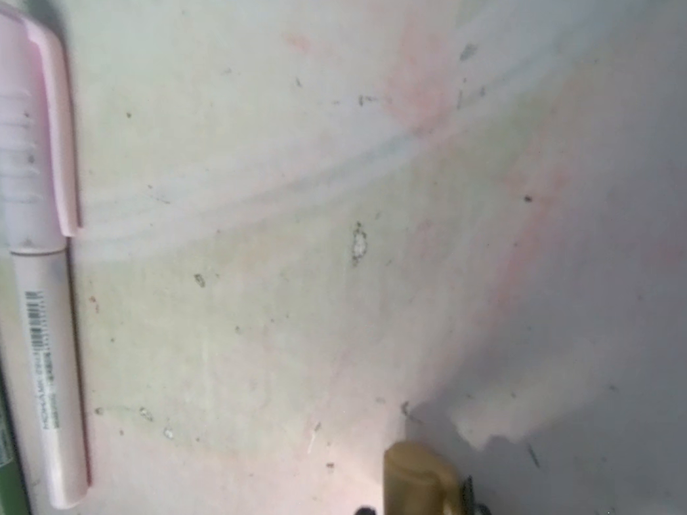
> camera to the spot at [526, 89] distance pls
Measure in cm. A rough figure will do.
It's roughly 8 cm from the lens.
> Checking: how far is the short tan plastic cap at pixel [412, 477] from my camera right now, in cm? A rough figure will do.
It's 9 cm away.
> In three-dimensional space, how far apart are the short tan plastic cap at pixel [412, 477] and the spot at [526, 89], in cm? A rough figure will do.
Looks like 8 cm.
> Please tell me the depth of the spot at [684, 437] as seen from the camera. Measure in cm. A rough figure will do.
About 7 cm from the camera.
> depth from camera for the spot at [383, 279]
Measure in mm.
About 96 mm.
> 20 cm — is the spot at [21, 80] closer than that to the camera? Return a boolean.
true
